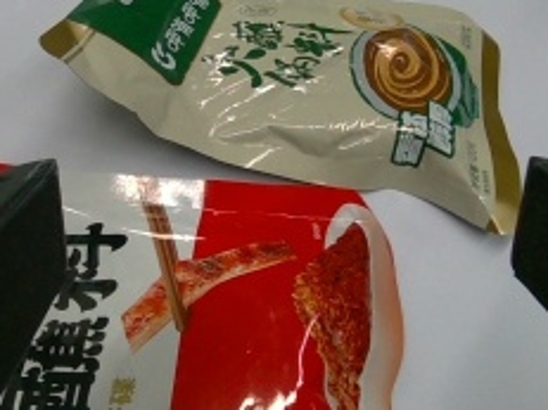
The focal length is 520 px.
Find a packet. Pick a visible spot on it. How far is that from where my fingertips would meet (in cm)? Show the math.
Where the fingertips would meet: pixel (276, 186), depth ≈ 11.4 cm
Packet: pixel (321, 86), depth ≈ 20.1 cm
Forward = object depth - fingertip depth = 20.1 - 11.4 = 8.7 cm
Right of the fingertips ≈ 2.5 cm
Down from the fingertips ≈ -3.3 cm
Total distance = √(forward² + right² + down²) = √(8.7² + 2.5² + (-3.3)²) = 9.6 cm
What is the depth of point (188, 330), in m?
0.14
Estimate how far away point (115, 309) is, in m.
0.14
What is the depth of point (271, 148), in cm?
18.8
